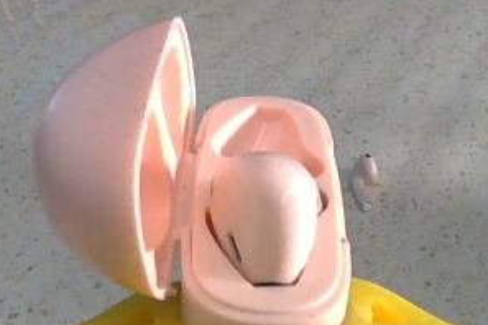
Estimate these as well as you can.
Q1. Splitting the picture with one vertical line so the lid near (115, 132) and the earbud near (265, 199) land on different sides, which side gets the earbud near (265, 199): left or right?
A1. right

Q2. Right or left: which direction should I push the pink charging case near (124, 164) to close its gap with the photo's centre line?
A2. right

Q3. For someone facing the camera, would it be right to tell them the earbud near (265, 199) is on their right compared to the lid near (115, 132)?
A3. no

